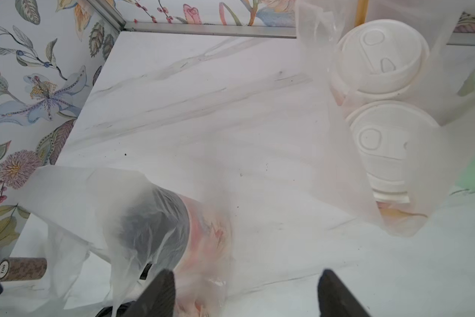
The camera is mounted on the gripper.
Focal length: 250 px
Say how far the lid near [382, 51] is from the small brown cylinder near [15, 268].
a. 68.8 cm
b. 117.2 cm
a

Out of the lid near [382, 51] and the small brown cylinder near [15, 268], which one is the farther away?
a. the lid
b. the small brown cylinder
b

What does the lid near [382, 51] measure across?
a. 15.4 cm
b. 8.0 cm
b

